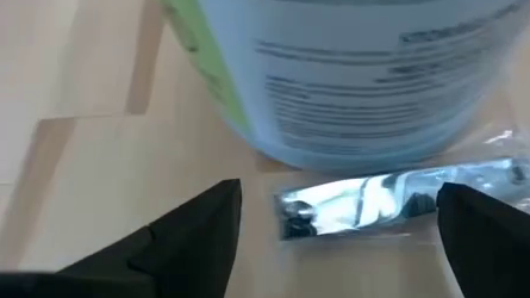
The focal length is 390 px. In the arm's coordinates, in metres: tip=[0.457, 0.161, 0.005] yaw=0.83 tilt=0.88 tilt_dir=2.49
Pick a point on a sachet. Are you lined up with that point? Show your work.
Sachet: at (405, 196)
Going straight down, the gripper lands at: (340, 208)
Error right in the image ≈ 0.021 m
Error up in the image ≈ 0.004 m
Image right, in the arm's axes = (cos(yaw), sin(yaw)) = (cos(0.83), sin(0.83)) = (0.675, 0.738)
Image up, in the arm's axes = (-sin(yaw), cos(yaw)) = (-0.738, 0.675)
Move = error right × image right + error up × image up = 0.021 × (0.675, 0.738) + 0.004 × (-0.738, 0.675) = (0.011, 0.018) m
Target = tip + move = (0.457, 0.161) + (0.011, 0.018) = (0.468, 0.179) m
Distance to move = √(0.011² + 0.018²) = 0.021 m
Lined up (within 0.02 m)? 0.021 ≥ 0.02, so no
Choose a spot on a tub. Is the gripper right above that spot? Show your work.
Tub: at (374, 19)
Going straight down, the gripper lands at: (340, 208)
Error right in the image ≈ 0.008 m
Error up in the image ≈ 0.011 m
Image right, in the arm's axes = (cos(yaw), sin(yaw)) = (cos(0.83), sin(0.83)) = (0.675, 0.738)
Image up, in the arm's axes = (-sin(yaw), cos(yaw)) = (-0.738, 0.675)
Move = error right × image right + error up × image up = 0.008 × (0.675, 0.738) + 0.011 × (-0.738, 0.675) = (-0.003, 0.013) m
Target = tip + move = (0.457, 0.161) + (-0.003, 0.013) = (0.454, 0.174) m
Distance to move = √((-0.003)² + 0.013²) = 0.013 m
Lined up (within 0.02 m)? 0.013 < 0.02, so yes
